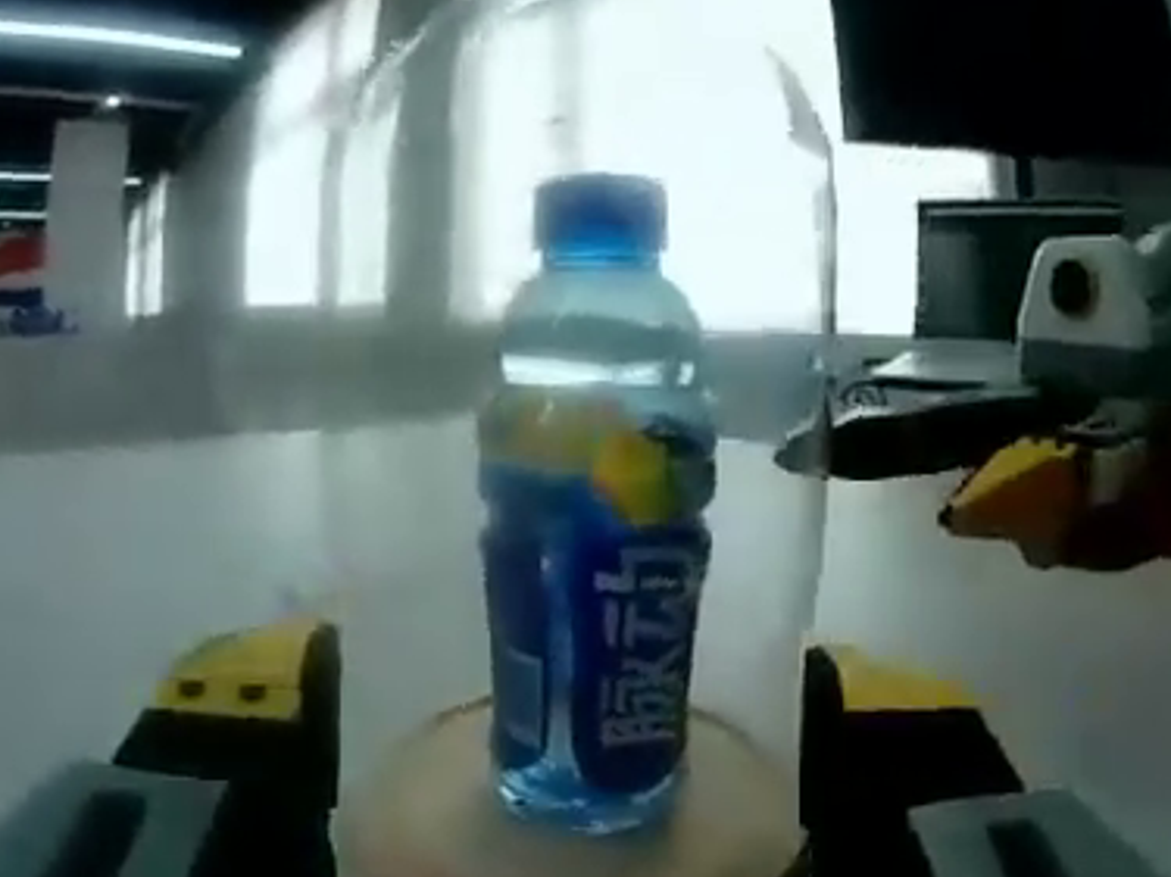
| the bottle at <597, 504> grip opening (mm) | 62 |
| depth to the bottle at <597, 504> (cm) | 16.5 |
